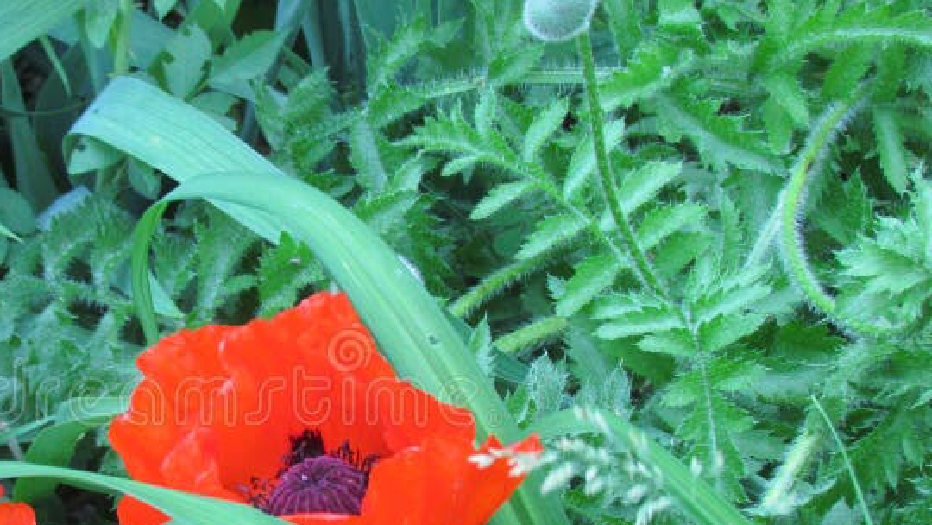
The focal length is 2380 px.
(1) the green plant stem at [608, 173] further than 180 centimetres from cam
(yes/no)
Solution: No.
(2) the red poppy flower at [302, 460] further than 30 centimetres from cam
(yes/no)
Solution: Yes.
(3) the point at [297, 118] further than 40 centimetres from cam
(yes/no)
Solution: Yes.
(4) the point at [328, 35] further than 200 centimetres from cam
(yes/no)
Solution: No.
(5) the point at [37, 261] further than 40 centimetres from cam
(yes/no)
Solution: Yes.
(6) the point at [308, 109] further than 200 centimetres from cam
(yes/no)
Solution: No.
